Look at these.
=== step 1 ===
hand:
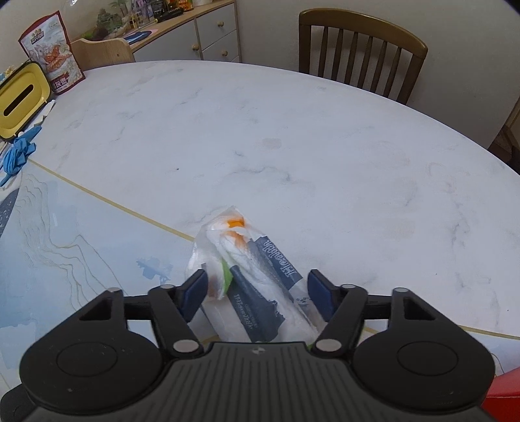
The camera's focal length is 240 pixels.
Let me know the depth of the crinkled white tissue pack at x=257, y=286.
The camera is 0.120 meters from the crinkled white tissue pack at x=257, y=286.
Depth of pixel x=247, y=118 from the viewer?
I'd say 0.281 meters.
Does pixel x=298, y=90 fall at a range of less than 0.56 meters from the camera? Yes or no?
yes
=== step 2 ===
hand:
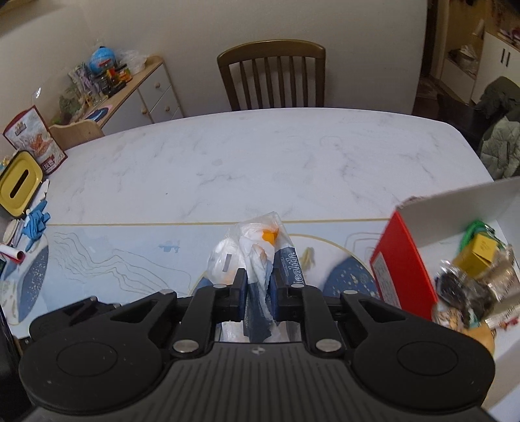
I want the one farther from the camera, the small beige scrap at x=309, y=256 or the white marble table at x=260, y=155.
The white marble table lies farther out.
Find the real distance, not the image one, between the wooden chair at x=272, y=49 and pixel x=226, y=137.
approx 0.651 meters
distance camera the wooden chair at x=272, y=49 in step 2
It's roughly 0.830 meters from the lens.
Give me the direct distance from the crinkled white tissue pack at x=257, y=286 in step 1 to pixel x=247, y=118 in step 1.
Around 0.225 meters, point to point.
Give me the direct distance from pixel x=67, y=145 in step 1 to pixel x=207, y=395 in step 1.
Roughly 0.424 meters in a straight line.
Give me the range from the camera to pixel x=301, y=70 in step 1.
About 0.803 meters from the camera.
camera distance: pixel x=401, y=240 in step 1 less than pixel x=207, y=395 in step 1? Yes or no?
no
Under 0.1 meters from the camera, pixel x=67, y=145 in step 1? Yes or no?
no
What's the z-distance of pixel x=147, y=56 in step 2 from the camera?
That's 0.904 meters.
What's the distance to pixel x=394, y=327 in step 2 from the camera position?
I'd estimate 0.059 meters.
